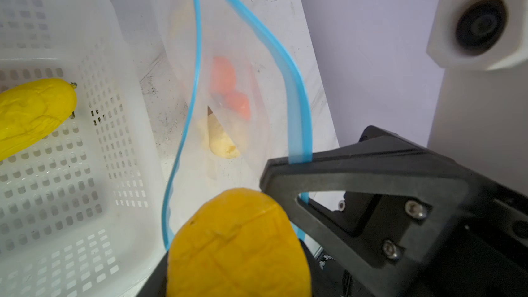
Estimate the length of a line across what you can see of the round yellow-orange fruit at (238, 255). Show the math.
True size ≈ 4.3 cm
Opposite edges: (168, 255), (304, 255)
Size in the image = 304 − 168 = 136 px
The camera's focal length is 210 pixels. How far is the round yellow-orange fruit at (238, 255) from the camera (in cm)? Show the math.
Depth = focal length × true size / size in the image = 210 × 4.3 / 136 = 6.6 cm
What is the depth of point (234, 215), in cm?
7.0
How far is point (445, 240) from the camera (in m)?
0.091
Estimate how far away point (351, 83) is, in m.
0.623
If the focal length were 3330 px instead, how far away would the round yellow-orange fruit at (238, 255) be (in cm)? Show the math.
Depth = focal length × true size / size in the image = 3330 × 4.3 / 136 = 105.3 cm
